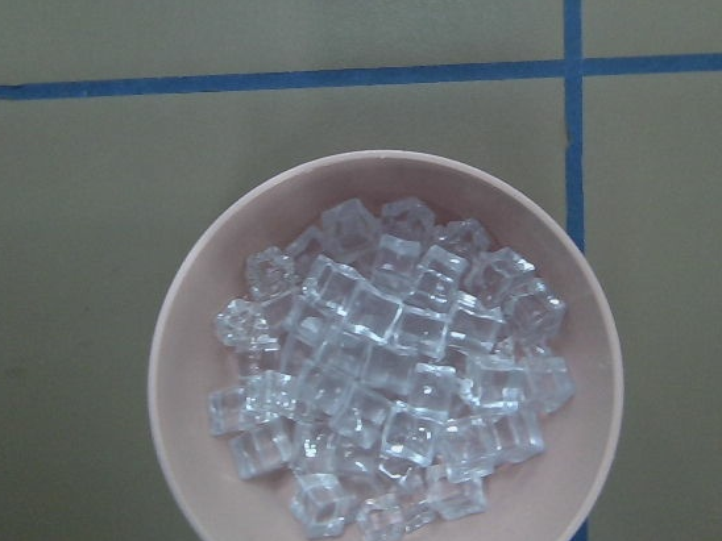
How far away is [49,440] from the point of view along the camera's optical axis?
37.1 centimetres

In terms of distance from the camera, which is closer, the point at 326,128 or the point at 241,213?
the point at 241,213

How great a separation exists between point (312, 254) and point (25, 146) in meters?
0.20

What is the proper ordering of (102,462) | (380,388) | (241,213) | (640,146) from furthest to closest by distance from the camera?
(102,462)
(640,146)
(380,388)
(241,213)

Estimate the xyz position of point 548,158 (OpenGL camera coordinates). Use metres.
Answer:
(0.108, 0.064, -0.349)

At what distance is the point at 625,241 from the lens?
0.34 meters

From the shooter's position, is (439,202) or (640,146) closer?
(439,202)

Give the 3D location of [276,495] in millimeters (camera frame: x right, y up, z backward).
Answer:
(-43, -115, -312)

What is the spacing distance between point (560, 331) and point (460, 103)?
0.478ft

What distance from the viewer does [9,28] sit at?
14.85 inches

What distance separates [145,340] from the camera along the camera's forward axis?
0.37 m

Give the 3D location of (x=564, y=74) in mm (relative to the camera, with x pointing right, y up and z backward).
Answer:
(117, 113, -349)

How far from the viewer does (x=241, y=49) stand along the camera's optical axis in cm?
36.5

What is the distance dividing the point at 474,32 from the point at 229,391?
244 millimetres

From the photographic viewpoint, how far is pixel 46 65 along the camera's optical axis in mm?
375

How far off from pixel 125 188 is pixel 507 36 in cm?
24.4

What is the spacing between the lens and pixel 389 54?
35.7cm

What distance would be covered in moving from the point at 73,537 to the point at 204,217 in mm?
209

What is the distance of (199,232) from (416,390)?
16.4 cm

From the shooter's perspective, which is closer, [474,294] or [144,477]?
[474,294]

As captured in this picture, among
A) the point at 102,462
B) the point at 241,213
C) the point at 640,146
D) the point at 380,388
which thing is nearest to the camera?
the point at 241,213

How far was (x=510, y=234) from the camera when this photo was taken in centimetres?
29.0

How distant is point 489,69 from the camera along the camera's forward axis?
0.35m
